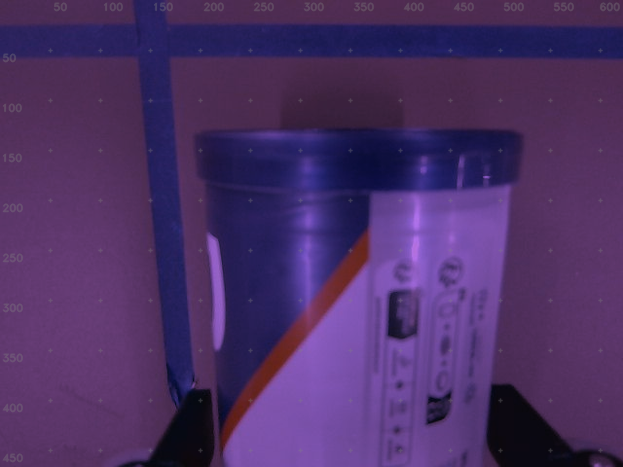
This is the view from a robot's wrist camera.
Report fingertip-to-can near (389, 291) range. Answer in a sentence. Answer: Measured from the fingertips, the can near (389, 291) is 8.8 centimetres away.
